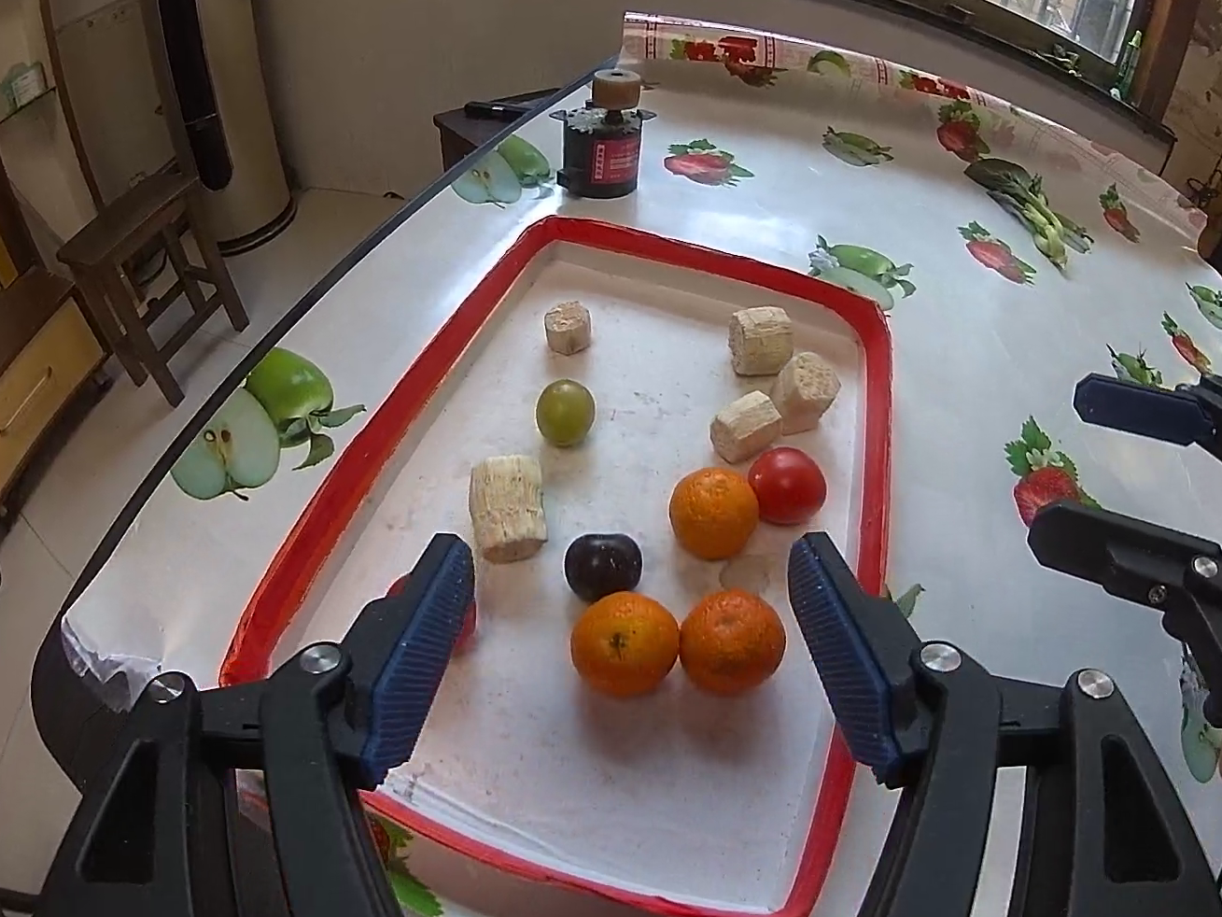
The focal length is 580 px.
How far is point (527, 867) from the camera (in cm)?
11.8
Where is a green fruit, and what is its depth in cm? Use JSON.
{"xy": [566, 413], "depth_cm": 24.0}
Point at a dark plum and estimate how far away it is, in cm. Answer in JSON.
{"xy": [603, 567], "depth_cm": 19.2}
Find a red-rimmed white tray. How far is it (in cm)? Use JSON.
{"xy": [880, 434], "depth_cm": 24.2}
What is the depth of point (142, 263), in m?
1.425
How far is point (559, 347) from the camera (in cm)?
28.5
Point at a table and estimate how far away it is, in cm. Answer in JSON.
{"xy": [986, 341], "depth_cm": 33.3}
